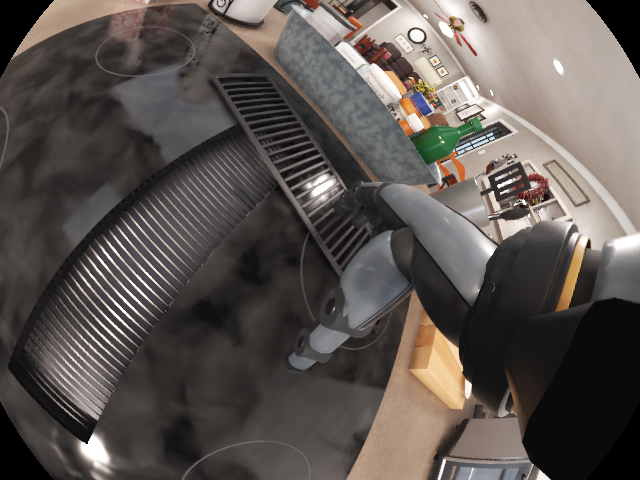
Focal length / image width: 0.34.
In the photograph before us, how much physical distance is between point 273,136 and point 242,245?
0.485 feet

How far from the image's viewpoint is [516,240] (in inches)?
1.73

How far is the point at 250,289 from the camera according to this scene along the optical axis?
0.615ft

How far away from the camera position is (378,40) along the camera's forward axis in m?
4.405

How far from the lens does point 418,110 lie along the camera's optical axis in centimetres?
34.6

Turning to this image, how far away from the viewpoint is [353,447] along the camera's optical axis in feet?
0.656

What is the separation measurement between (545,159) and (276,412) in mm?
3166

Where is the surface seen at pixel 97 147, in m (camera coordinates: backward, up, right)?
(-0.107, 0.084, -0.202)

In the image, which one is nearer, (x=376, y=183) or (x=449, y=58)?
(x=376, y=183)

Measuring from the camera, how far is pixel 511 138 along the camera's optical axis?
211.3 centimetres

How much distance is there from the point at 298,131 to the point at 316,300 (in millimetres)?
234

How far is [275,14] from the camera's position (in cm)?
40.6

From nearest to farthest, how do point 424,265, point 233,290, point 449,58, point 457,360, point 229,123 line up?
point 424,265
point 233,290
point 229,123
point 457,360
point 449,58

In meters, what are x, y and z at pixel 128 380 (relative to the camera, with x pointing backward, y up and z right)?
(-0.091, -0.106, -0.144)

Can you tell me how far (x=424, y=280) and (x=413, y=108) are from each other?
1.390ft

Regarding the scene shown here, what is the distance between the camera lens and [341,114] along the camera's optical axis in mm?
355

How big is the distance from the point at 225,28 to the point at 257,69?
15.0 centimetres

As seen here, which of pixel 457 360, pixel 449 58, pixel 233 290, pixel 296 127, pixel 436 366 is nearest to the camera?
pixel 233 290

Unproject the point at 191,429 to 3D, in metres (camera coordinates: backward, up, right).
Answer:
(-0.106, -0.157, -0.107)

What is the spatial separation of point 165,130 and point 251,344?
226mm

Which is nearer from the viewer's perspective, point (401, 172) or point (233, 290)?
point (233, 290)

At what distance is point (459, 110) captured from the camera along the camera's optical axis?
4.422 metres

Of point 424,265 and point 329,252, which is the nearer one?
point 424,265
